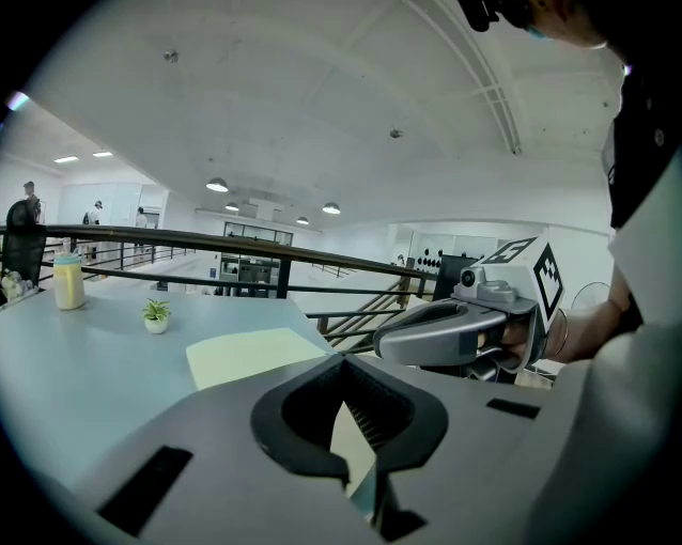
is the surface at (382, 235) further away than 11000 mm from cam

No

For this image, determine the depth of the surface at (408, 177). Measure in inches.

140.8 in

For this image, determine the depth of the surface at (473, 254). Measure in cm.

382.6 cm

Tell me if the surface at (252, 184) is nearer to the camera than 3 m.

No

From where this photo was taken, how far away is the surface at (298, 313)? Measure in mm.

669 mm

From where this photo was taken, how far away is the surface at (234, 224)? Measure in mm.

6020 mm

